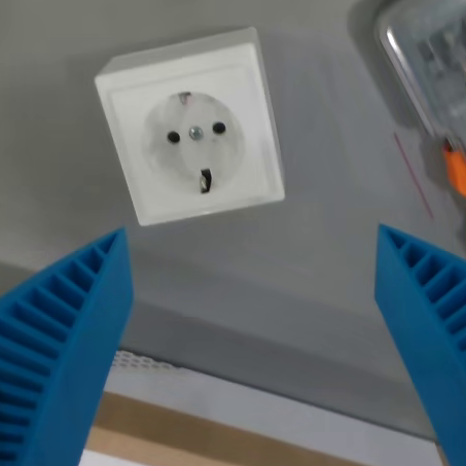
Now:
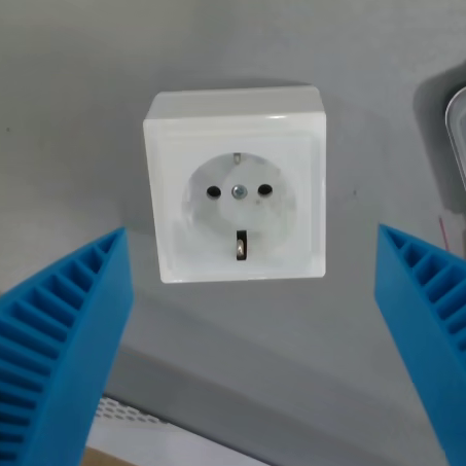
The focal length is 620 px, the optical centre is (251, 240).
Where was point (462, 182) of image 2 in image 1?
[408, 96]
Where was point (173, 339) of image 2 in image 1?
[172, 288]
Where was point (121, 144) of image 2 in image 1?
[91, 112]
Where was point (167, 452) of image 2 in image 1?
[182, 390]
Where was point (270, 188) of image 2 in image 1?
[223, 126]
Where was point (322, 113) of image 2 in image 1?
[250, 44]
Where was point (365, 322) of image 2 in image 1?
[344, 245]
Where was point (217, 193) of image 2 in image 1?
[177, 138]
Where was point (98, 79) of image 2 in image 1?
[59, 55]
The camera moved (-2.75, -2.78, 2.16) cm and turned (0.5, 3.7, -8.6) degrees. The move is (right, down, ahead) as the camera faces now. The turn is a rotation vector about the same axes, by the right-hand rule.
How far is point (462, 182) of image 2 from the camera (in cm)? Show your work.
Same point in image 1: (408, 96)
Lens distortion: small
Corrected for the turn = (408, 96) rotated by (-0.5, -3.7, 8.6) degrees = (385, 125)
Disparity in x = 385 - 462 = -77 px
Pixels from centre = 385 - 251 = 134 px
Depth = (focal length · move right - pixels from centre · move ahead) / disparity = (620 · (-2.75) - 134 · 2.16) / (-77) = (-1705 - 289.44) / (-77) = -1994.44 / (-77) = 25.9 cm
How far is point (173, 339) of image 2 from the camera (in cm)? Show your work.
Same point in image 1: (172, 288)
Lens distortion: small
Corrected for the turn = (172, 288) rotated by (-0.5, -3.7, 8.6) degrees = (124, 278)
Disparity in y = 278 - 339 = -61 px
Pixels from centre = 278 - 240 = 38 px
Depth = (focal length · move down - pixels from centre · move ahead) / disparity = (620 · (-2.78) - 38 · 2.16) / (-61) = (-1723.6 - 82.08) / (-61) = -1805.68 / (-61) = 29.6 cm
